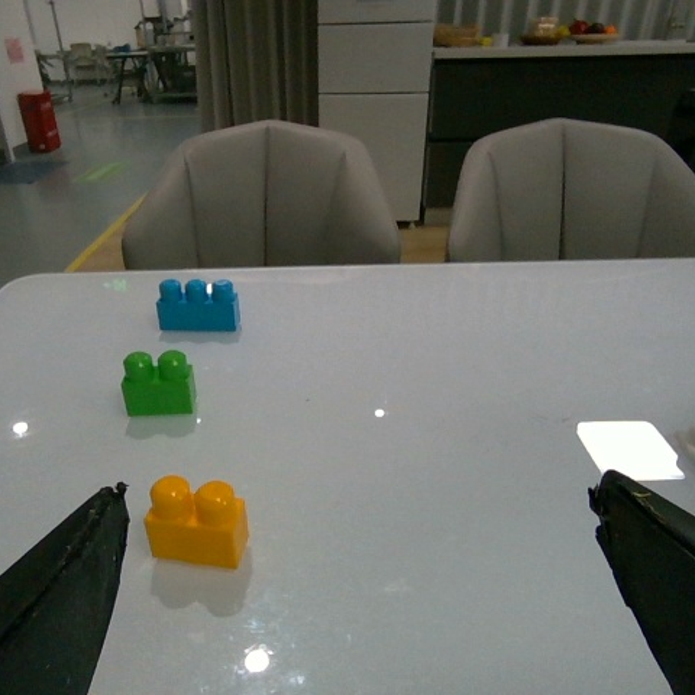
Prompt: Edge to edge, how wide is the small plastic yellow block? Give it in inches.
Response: 2.7

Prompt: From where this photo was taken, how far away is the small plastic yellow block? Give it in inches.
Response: 15.1

